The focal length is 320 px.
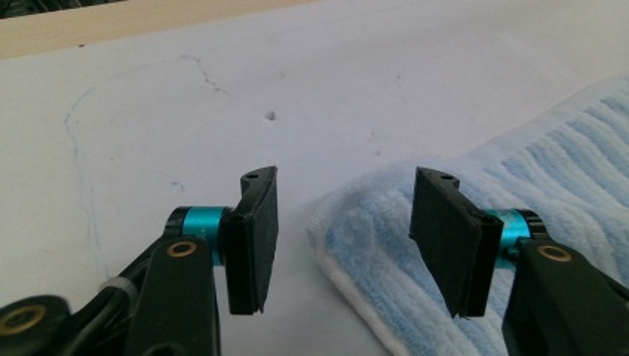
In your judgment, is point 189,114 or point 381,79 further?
point 381,79

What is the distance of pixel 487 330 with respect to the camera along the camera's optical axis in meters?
0.10

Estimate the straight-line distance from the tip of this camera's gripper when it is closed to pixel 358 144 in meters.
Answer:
0.06

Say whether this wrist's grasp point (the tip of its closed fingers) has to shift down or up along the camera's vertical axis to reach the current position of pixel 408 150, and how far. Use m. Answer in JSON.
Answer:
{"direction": "up", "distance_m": 0.022}

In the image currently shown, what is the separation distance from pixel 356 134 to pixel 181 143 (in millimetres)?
88

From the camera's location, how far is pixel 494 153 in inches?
6.70

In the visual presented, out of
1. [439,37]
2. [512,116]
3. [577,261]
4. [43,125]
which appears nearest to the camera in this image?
[577,261]

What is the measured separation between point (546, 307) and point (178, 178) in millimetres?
138

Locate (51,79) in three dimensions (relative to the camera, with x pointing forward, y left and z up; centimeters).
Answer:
(17.1, 14.1, 5.3)

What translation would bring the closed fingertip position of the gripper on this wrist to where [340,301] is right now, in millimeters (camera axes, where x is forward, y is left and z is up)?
(10, 0, -40)

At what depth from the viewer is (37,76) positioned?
171 millimetres

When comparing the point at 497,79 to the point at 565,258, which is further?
the point at 497,79

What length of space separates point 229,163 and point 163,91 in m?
0.06

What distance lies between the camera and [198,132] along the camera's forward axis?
0.528ft

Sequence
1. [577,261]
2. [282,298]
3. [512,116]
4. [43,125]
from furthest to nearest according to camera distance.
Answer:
[512,116], [43,125], [282,298], [577,261]

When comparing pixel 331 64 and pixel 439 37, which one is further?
pixel 439 37

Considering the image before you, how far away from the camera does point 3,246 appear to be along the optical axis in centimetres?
12.3

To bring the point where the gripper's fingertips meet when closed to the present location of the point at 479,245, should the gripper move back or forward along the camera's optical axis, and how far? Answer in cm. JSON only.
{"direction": "back", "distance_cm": 4.2}

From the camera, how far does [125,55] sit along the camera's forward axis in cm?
18.6

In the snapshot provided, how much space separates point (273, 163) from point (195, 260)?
95 mm

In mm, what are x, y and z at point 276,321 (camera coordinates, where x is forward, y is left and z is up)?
(118, 14, -52)

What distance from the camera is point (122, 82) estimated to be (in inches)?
6.88

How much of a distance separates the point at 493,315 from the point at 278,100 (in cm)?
13.9

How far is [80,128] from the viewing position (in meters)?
0.16

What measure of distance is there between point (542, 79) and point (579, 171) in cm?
7.5

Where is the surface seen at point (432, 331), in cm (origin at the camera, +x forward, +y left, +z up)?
(11.7, -4.3, -5.6)

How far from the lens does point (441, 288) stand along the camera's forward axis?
86mm
